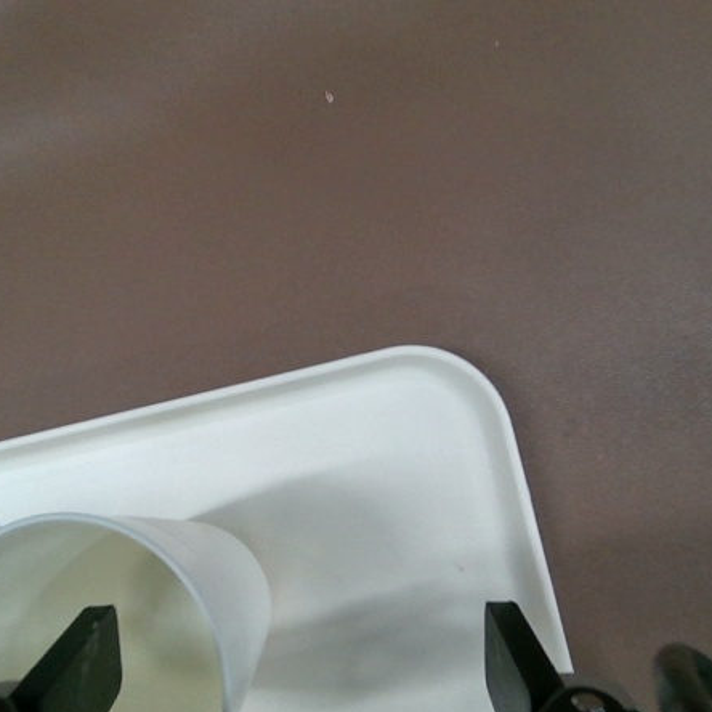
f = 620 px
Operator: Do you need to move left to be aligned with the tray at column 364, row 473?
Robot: no
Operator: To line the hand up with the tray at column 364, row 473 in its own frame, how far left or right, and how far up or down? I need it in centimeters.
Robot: right by 1.9 / up by 2.3
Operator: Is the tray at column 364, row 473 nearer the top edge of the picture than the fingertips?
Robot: yes
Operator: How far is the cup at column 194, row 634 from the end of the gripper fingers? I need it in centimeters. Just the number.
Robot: 6.8
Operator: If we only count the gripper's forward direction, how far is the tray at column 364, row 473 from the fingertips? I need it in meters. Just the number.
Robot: 0.055
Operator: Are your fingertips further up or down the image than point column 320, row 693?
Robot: up
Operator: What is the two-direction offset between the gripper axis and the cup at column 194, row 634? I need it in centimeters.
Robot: left by 4.0 / down by 3.1
